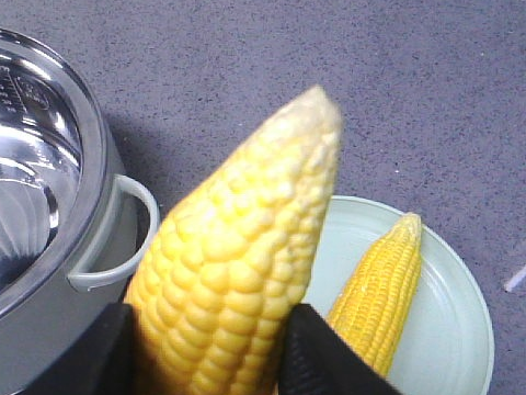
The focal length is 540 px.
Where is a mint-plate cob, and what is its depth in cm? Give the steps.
Pixel: (377, 292)
Endpoints: (349, 278), (412, 300)
Span in pixels = √((412 - 349)² + (300 - 278)²) = 67 px
True span ≈ 4.4 cm
Distance = focal length × true span / span in pixels = 540 × 4.4 / 67 = 35.5 cm
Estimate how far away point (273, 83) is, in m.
0.526
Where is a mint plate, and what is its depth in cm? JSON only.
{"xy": [446, 336], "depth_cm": 38.6}
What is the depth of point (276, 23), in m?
0.570
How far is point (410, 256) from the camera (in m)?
0.385
